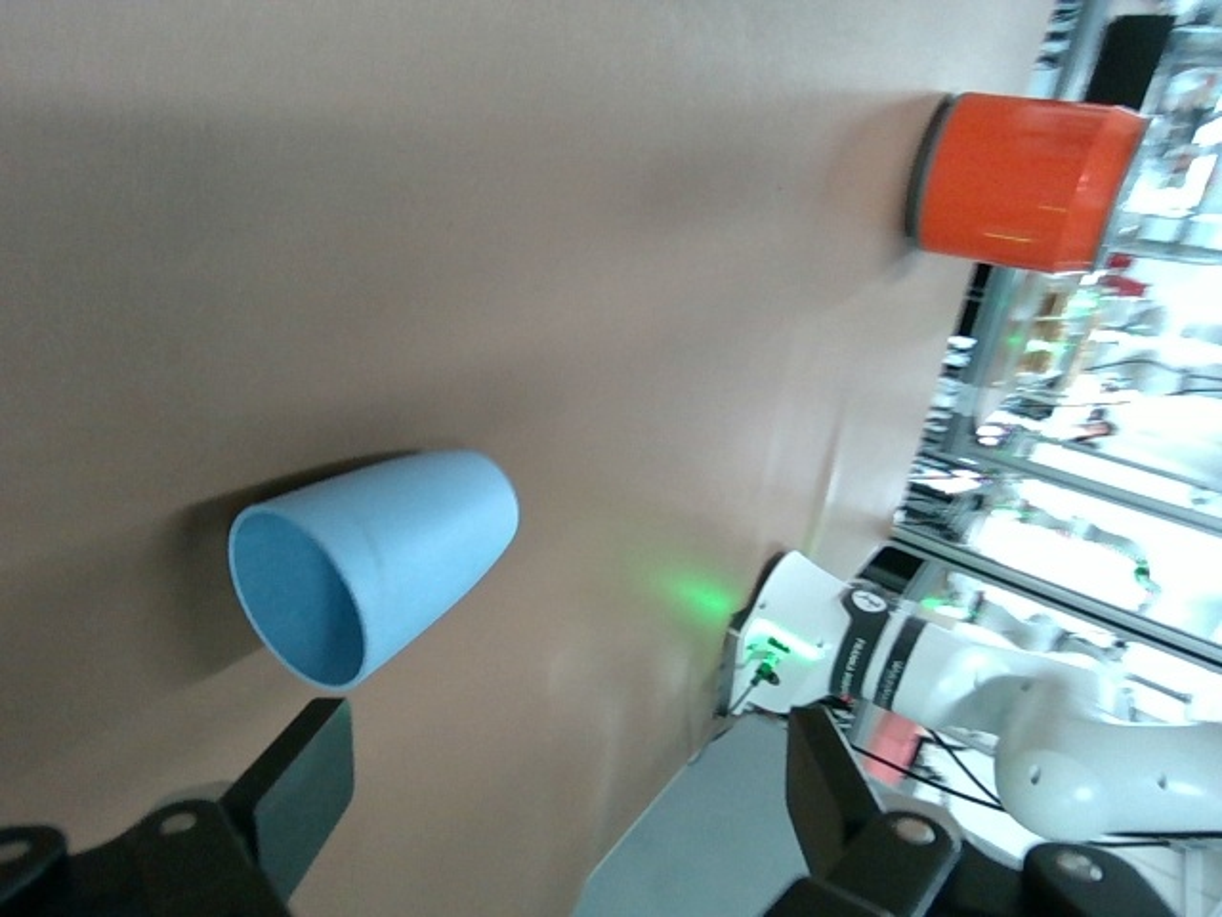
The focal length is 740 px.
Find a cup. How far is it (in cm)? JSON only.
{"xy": [346, 564], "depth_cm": 26.2}
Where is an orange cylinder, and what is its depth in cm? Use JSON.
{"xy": [1020, 176], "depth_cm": 79.8}
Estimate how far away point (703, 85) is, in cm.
45.3
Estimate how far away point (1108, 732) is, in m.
0.688
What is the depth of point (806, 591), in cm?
88.5
